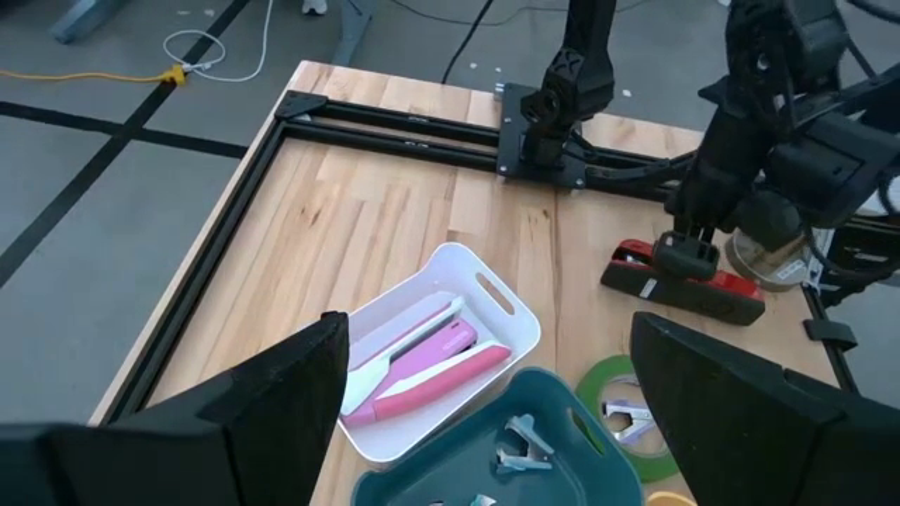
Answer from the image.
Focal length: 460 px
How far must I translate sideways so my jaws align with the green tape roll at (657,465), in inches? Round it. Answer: The arm's lateral step to align the jaws with the green tape roll at (657,465) is 7in to the right.
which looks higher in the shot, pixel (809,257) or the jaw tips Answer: Pixel (809,257) is higher in the shot.
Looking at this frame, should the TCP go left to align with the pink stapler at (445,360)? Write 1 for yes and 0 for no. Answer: 1
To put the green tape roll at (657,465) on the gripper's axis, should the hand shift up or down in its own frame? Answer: In gripper coordinates, the vertical direction toward the green tape roll at (657,465) is down.
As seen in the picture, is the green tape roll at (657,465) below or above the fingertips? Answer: The green tape roll at (657,465) appears below the fingertips in the picture.
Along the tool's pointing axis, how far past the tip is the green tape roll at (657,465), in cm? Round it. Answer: The along-axis distance from the fingertips to the green tape roll at (657,465) works out to 24cm.
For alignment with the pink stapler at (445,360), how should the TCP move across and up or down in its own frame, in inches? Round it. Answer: The sideways and vertical offset from the gripper's axis to the pink stapler at (445,360) is 1in to the left and 8in down.
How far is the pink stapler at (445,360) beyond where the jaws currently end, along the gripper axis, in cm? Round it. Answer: The forward offset of the pink stapler at (445,360) from the gripper's fingertips along the gripper's pointing direction is 29cm.
